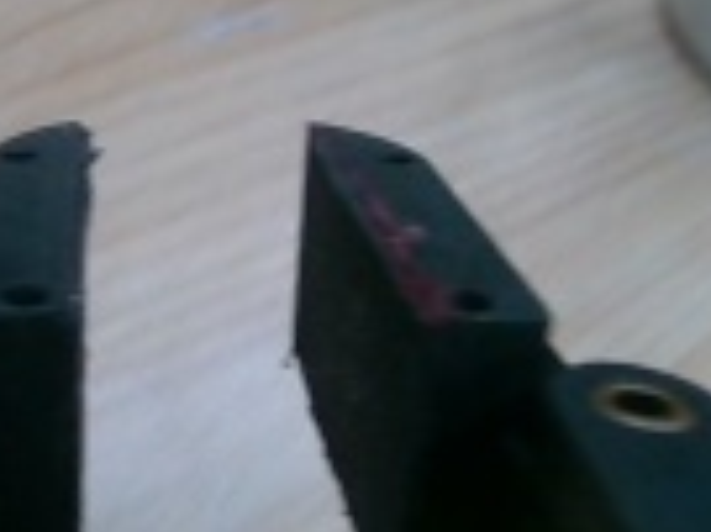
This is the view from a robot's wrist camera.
[request] Next, the distance between the spot at pixel (334, 355) and the spot at pixel (2, 202). Report lengths in mm. Answer in a sentence.
[reply] That's roughly 30 mm.
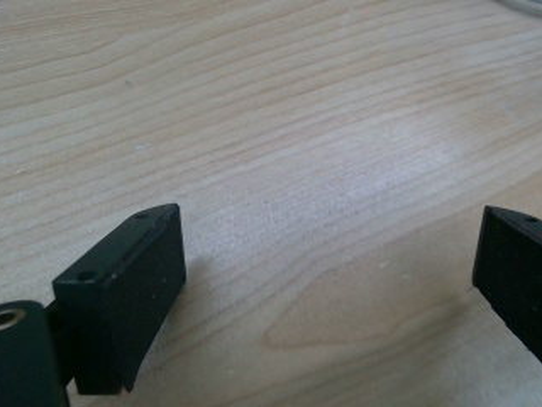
[request] Next, the distance between the spot at pixel (371, 56) and the spot at pixel (508, 53). Report lengths in mm. Answer in a sentence.
[reply] That's roughly 60 mm.
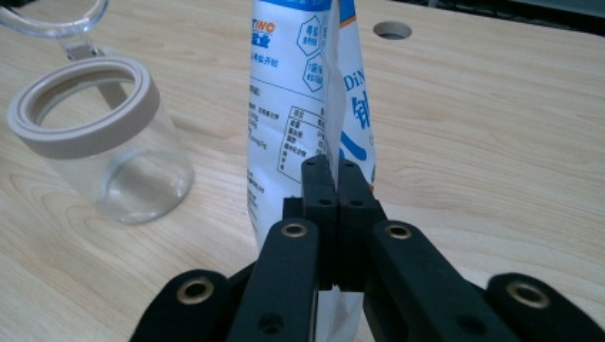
[request] Next, the distance between the spot at pixel (501, 126) and the spot at pixel (351, 29). Report lengths in mm. Answer in a sentence.
[reply] That's roughly 244 mm.
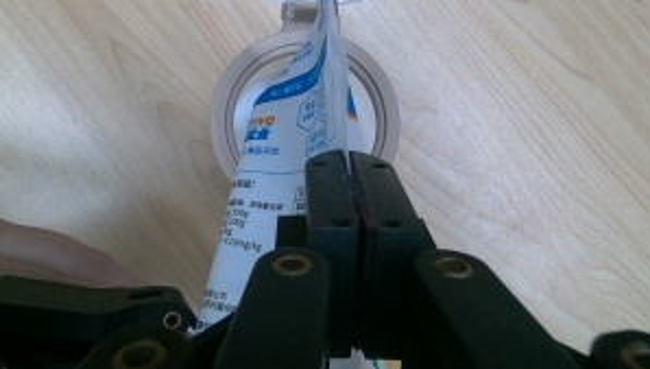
[request] Next, the distance between the spot at pixel (415, 300) and the spot at pixel (611, 311). Report lengths in mm. Answer in a sentence.
[reply] That's roughly 297 mm.
